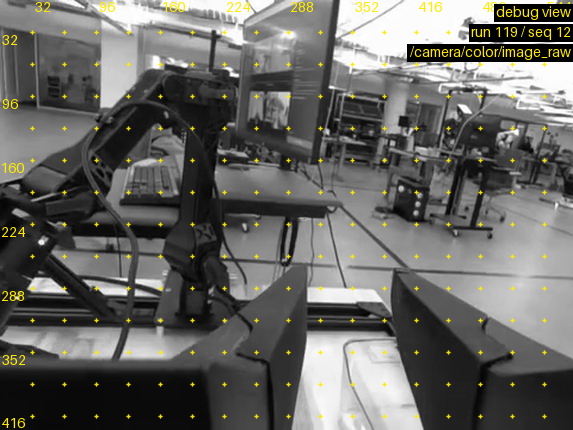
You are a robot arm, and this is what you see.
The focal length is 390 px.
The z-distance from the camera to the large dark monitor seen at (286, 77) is 1.05 meters.
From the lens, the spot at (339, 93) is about 5.51 meters away.
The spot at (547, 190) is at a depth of 5.76 meters.
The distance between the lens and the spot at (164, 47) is 5.32 meters.
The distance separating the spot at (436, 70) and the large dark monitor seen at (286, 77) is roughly 5.08 meters.
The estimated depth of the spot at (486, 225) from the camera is 4.86 meters.
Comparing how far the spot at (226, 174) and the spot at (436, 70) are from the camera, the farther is the spot at (436, 70).
